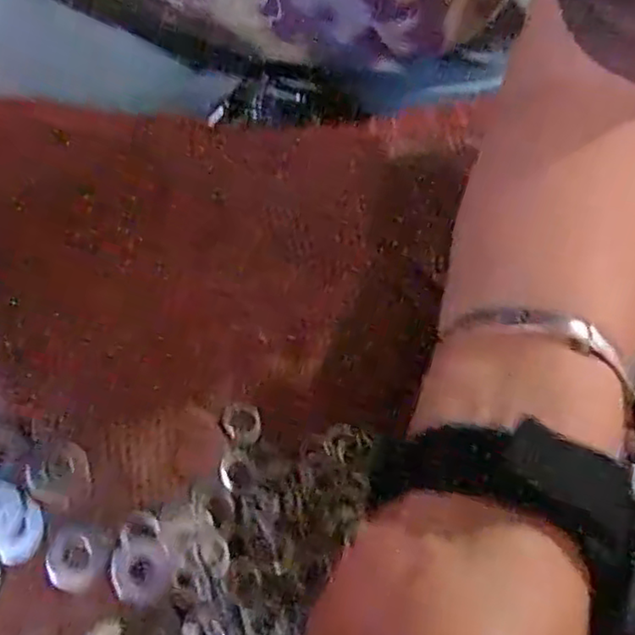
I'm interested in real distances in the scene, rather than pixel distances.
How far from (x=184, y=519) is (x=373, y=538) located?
0.099 metres

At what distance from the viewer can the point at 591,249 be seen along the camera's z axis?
0.713 ft

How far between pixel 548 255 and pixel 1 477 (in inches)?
8.18

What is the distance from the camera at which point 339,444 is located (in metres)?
0.245

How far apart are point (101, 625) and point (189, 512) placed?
47 mm

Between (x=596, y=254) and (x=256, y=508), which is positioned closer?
(x=596, y=254)

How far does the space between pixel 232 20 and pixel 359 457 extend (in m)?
0.195

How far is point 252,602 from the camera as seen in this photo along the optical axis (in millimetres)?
227

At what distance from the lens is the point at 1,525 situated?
236mm

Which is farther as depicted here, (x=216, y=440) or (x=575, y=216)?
(x=216, y=440)

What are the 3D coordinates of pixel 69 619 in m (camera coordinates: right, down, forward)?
(-0.087, 0.106, 0.231)

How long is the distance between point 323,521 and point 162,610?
6.4 cm

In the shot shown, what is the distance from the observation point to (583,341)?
192 millimetres

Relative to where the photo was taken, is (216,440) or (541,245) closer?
(541,245)

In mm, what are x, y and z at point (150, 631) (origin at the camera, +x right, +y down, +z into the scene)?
(-58, 109, 230)

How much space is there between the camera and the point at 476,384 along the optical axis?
193 mm

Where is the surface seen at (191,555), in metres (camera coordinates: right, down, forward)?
(-0.045, 0.085, 0.235)

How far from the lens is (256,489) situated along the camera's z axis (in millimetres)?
244

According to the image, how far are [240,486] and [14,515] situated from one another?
0.081 m

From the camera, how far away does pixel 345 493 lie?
0.238 metres

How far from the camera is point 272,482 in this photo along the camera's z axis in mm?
245
